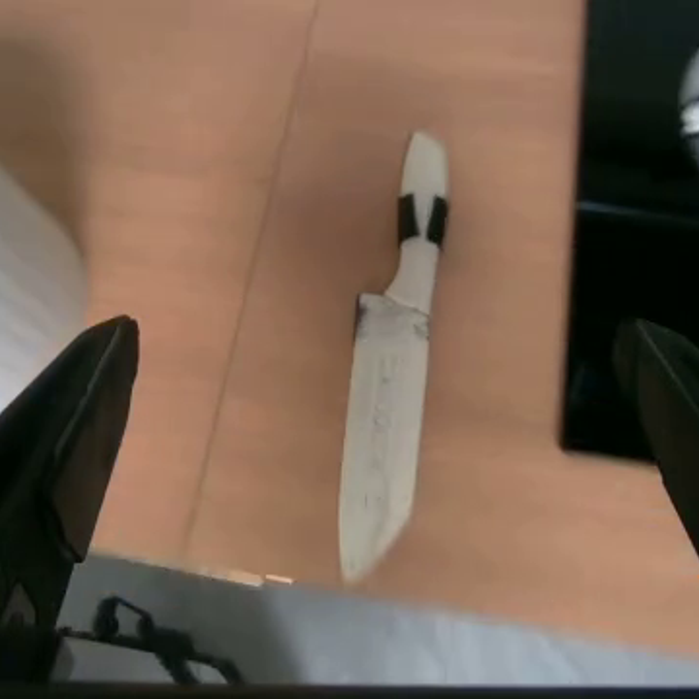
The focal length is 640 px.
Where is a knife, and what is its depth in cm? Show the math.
Location: (395, 313)
Edges: (353, 353), (427, 362)
Apparent size = √((427 - 353)² + (362 - 353)²) = 75 px
True size ≈ 4.3 cm
Depth = focal length × true size / apparent size = 640 × 4.3 / 75 = 36.7 cm
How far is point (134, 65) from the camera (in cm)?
47.3
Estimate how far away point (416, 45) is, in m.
0.470
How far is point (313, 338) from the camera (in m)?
0.387
